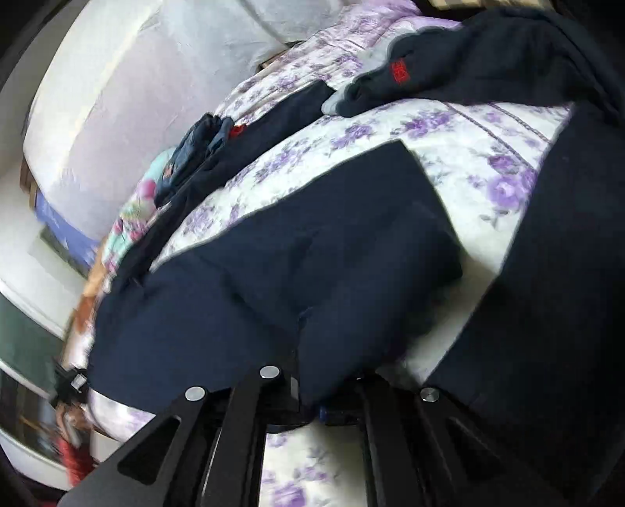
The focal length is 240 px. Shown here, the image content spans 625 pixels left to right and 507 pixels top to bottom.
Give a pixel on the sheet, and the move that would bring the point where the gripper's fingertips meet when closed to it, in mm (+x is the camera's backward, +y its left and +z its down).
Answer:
[469,156], offset (14, -95, -104)

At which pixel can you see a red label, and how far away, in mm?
(400, 71), 170 mm

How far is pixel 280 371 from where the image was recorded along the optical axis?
0.08 metres

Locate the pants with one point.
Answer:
(313,254)

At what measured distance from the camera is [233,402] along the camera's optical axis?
0.206 feet

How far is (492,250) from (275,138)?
310 mm

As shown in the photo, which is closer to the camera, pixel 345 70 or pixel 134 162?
pixel 345 70

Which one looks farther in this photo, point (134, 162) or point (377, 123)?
point (134, 162)

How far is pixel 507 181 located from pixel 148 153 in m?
1.19

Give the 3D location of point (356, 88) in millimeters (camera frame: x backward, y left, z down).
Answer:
(-214, -47, -198)

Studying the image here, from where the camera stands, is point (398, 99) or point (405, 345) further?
point (398, 99)

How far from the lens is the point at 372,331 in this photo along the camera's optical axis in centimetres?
7.6

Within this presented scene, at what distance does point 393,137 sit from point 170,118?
0.97 metres

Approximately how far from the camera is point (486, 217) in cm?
9.5

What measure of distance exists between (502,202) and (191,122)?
1018 mm

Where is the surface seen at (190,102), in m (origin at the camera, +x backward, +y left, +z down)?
(-0.662, 0.464, -0.613)

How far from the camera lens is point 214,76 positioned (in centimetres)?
58.3

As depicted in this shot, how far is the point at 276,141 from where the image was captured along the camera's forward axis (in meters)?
0.30

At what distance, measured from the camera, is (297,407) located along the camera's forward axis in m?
0.07

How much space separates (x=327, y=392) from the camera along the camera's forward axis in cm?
7.2
